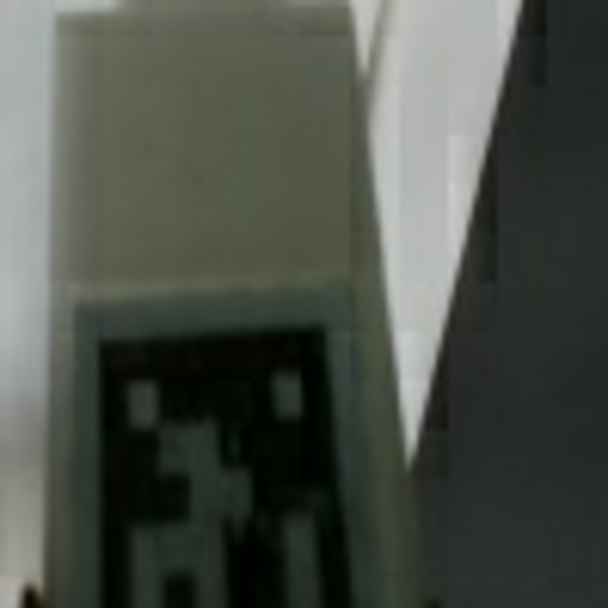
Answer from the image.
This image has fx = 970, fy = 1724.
What depth does the camera see pixel (x=561, y=389) at in centimetres? Digits only. Answer: 24.8
the depth at pixel (x=187, y=543) in centimetres? Digits only. Answer: 7.9
Estimate depth: pixel (x=3, y=279). Answer in centimetres. Digits only. Answer: 19.8
Determine whether pixel (x=113, y=451) is located at a distance greater than 4 cm from the camera. Write 1 for yes and 0 for no. Answer: 1
At what distance from the camera does pixel (x=469, y=469) appear in centimetres? Digits only. Answer: 25.4
